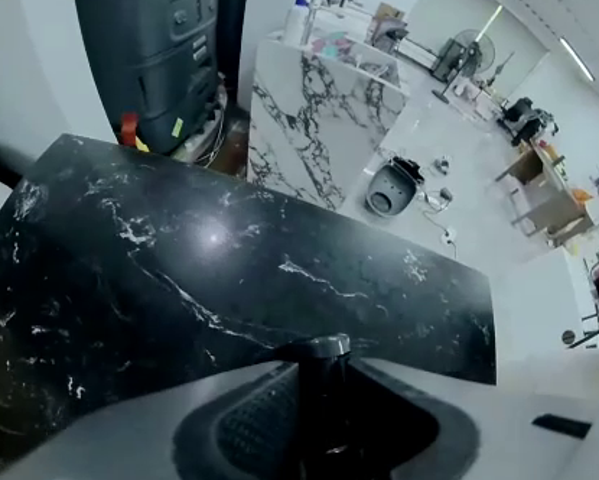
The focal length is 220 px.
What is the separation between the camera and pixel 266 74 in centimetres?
58.2

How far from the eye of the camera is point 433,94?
299.3 cm

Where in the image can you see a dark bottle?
(335, 466)

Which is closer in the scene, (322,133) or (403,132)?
(322,133)

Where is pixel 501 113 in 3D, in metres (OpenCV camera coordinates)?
(4.380, -2.944, 3.332)

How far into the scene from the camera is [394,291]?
15.5 cm

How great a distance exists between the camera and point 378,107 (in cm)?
57.5

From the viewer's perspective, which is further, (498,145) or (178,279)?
(498,145)

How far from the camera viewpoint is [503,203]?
1862 millimetres

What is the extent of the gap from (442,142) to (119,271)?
2.91 metres

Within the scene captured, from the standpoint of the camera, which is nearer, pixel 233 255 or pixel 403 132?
pixel 233 255

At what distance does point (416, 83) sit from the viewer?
3085 millimetres

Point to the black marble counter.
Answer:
(221,263)

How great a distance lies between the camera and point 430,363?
0.433 feet

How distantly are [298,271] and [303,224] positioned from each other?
0.04 meters

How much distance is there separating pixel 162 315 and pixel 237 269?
0.05 m

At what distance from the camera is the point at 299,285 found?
0.14 m

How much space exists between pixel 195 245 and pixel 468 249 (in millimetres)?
1870

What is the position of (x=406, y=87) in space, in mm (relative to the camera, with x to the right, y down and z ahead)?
(317, -479, 556)
